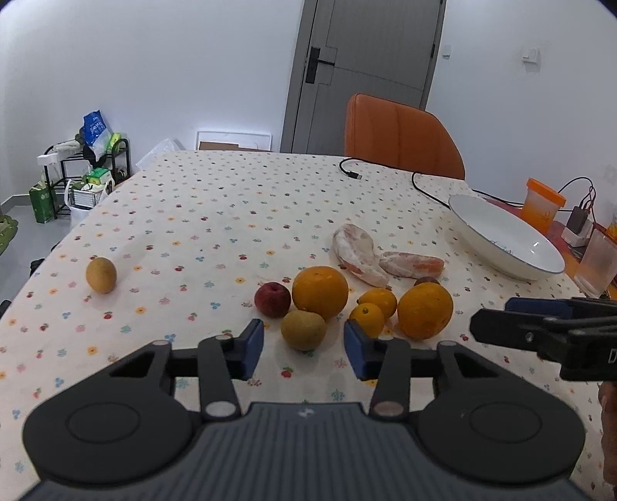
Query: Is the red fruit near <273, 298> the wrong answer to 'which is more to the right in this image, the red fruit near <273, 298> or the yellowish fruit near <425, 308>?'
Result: yes
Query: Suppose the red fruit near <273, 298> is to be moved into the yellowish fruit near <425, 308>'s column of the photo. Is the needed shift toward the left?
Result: no
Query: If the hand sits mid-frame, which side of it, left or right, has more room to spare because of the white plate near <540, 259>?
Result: left
